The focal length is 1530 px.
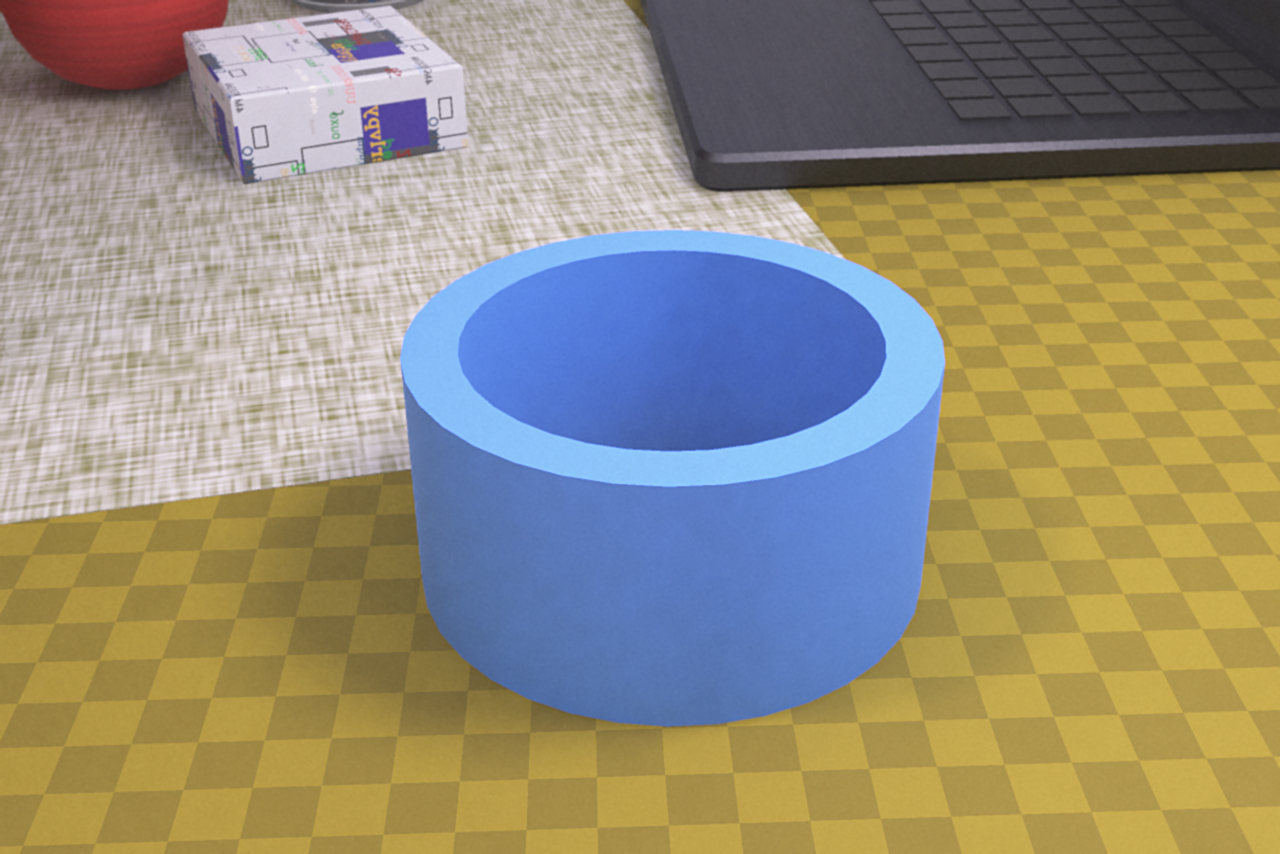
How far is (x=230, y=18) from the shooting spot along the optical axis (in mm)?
616

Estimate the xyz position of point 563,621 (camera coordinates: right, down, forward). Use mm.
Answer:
(-12, 32, 250)

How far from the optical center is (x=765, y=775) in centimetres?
24.7

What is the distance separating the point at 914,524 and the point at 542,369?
0.085 m

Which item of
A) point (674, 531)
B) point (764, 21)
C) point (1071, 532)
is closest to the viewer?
point (674, 531)

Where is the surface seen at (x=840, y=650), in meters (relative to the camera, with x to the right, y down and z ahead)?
(0.034, 0.038, 0.260)

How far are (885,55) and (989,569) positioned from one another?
28.3 cm

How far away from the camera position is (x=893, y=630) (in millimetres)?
272

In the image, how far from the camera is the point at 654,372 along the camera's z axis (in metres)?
0.320

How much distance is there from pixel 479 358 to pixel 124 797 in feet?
0.326

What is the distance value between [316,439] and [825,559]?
13.6 centimetres

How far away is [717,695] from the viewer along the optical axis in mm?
254

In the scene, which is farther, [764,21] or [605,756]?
[764,21]

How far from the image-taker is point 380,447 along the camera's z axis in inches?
13.14

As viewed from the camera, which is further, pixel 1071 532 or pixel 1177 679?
pixel 1071 532

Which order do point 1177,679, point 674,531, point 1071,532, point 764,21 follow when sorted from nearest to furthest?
1. point 674,531
2. point 1177,679
3. point 1071,532
4. point 764,21

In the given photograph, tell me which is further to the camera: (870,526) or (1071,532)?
(1071,532)

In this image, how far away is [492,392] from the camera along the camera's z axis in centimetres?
29.7

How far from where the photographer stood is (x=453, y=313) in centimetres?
28.2

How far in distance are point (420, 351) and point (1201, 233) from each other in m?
0.255

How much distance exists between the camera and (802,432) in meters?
0.245

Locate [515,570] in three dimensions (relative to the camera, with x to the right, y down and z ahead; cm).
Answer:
(-2.0, 2.3, 25.0)

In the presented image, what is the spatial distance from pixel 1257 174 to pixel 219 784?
0.362 m
